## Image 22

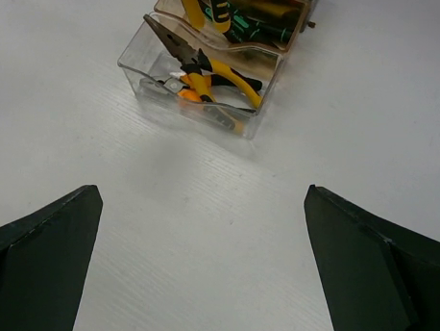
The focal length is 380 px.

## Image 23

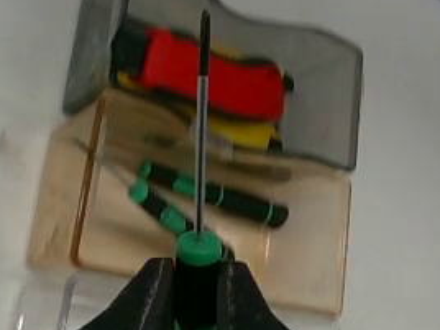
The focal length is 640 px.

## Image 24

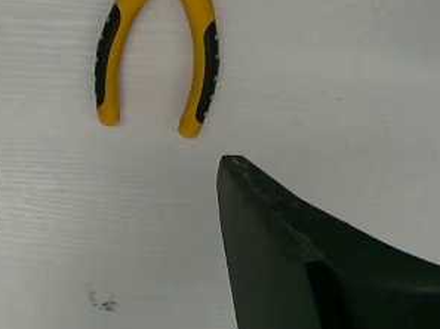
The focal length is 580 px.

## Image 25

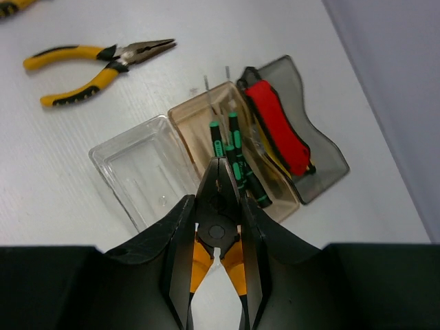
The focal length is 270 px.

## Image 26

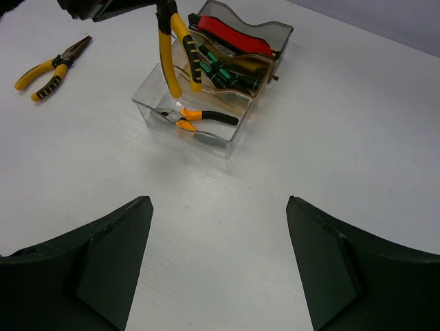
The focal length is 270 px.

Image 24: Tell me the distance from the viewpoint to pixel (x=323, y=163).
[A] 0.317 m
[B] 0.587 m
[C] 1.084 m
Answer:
A
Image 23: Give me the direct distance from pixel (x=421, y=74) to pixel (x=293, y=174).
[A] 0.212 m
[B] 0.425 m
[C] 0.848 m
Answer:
A
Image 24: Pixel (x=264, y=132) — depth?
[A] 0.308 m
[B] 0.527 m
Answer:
A
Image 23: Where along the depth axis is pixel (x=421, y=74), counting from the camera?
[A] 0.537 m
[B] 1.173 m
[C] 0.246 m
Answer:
A
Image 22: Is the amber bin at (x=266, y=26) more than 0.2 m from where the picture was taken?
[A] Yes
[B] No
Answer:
A
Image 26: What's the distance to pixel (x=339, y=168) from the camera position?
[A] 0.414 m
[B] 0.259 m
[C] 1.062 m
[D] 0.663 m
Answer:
A
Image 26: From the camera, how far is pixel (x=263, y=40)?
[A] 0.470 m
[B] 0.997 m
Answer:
A
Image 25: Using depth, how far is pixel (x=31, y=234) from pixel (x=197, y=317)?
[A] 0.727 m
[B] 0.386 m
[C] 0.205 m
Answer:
C
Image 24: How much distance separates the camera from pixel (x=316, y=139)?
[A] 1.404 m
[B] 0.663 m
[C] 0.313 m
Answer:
C
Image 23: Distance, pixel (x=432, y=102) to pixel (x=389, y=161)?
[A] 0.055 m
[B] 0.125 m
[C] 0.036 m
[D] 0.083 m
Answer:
D
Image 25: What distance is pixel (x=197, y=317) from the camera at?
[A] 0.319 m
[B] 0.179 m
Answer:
A
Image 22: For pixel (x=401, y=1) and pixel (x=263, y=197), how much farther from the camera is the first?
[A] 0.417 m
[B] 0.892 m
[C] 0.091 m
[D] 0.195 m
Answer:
C
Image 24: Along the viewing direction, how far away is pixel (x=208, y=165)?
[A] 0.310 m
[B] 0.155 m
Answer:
A
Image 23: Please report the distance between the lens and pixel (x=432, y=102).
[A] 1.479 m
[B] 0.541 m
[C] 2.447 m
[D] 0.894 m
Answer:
B
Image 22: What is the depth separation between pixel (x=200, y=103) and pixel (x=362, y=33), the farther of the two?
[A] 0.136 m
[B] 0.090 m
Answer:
B
